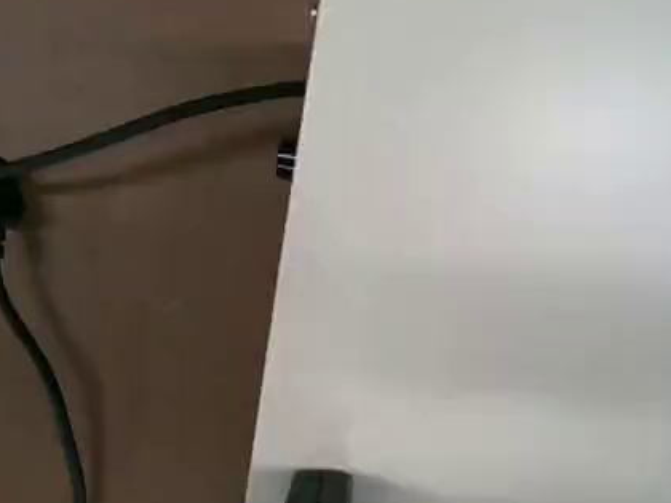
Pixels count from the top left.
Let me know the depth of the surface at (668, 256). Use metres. 0.141 metres.
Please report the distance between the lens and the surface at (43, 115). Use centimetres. 35.4 centimetres.
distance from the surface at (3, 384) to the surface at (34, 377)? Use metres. 0.019 metres.
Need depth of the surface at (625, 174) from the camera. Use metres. 0.140 metres.
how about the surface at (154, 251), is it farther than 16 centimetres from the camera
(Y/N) Y.
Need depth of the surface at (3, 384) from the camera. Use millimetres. 370 millimetres.
